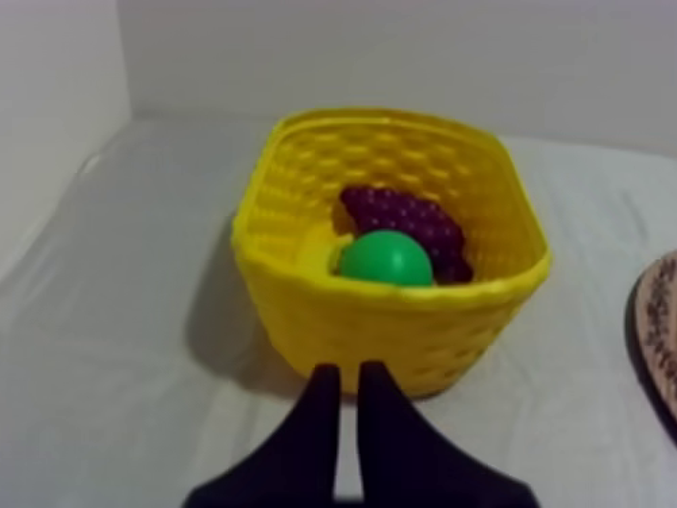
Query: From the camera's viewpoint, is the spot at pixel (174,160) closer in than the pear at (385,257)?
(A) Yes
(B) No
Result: B
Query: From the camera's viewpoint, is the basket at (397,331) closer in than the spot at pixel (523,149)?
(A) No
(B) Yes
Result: B
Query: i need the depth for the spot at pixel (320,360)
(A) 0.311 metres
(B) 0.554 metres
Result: A
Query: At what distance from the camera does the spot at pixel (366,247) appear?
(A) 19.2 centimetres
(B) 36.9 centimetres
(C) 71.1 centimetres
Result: B
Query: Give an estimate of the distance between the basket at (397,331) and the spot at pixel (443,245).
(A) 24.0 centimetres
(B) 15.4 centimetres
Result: B
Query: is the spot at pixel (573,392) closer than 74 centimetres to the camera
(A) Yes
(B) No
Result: A
